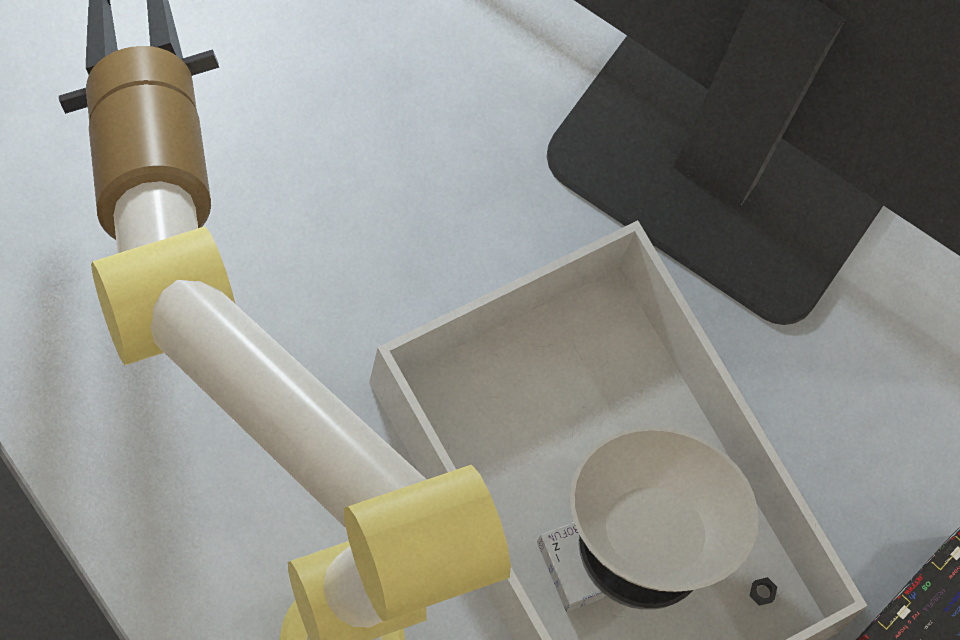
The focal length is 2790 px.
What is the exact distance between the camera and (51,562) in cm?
267.2

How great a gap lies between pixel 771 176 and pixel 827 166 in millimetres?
89

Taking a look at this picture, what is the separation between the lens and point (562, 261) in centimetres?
186.6

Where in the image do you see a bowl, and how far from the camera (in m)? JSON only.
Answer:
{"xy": [664, 509], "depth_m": 1.838}

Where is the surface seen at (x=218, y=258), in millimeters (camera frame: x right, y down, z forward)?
(-146, -34, 1559)

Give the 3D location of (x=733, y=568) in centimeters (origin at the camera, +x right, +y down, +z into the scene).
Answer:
(16.2, 15.9, 178.5)

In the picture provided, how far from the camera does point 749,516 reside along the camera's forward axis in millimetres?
1815

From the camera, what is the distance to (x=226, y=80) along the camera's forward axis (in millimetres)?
1964

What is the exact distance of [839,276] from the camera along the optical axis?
1.97 meters

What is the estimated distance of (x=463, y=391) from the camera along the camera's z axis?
1.90 meters

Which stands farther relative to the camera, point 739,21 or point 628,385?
point 628,385

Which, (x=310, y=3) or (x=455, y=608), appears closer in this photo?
(x=455, y=608)

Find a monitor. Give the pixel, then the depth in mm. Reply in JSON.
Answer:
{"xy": [767, 84], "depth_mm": 1790}

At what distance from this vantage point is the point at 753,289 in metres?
1.95

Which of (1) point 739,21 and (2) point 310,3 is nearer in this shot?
(1) point 739,21

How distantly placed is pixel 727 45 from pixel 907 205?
164 mm

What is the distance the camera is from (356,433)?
1.45 meters

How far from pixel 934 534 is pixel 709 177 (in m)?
0.29

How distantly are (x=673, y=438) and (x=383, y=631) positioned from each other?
273mm
